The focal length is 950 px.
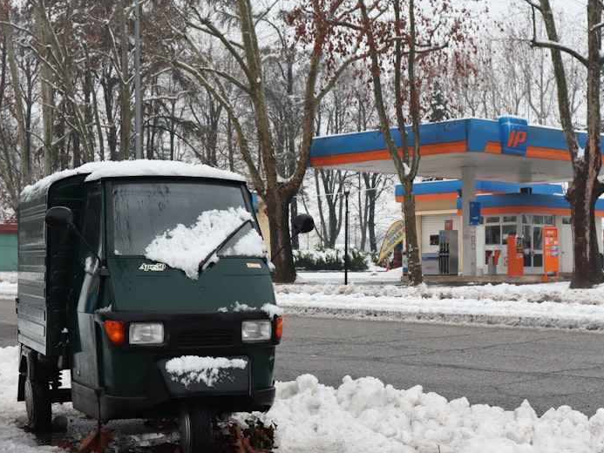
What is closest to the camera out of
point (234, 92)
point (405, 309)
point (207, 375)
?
point (207, 375)

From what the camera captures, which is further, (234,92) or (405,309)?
(234,92)

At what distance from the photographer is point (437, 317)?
18.7 meters

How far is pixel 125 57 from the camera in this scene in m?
32.9

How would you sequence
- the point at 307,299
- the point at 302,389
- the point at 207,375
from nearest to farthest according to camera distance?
the point at 207,375
the point at 302,389
the point at 307,299

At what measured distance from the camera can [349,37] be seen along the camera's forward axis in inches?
1069

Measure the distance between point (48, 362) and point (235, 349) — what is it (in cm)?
177

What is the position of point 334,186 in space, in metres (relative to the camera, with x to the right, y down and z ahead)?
(2.36, -2.90, 69.17)

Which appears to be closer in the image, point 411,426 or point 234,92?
point 411,426

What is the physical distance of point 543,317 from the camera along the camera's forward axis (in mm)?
17088

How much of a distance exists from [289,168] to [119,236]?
51.7m

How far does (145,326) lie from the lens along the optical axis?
6.01 m

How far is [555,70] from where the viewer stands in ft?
86.6

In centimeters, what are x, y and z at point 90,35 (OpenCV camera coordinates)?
(-764, -691, 3472)

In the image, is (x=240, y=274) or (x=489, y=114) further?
(x=489, y=114)

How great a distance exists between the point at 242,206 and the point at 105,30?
34.9 meters

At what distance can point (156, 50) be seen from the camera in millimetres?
33033

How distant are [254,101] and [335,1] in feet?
18.3

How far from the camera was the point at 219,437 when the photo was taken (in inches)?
264

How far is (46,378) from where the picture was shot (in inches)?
290

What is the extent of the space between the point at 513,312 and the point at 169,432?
39.6 ft

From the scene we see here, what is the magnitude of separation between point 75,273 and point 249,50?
25.5 metres

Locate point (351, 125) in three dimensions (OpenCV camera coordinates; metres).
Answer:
(3.54, -7.17, 67.36)
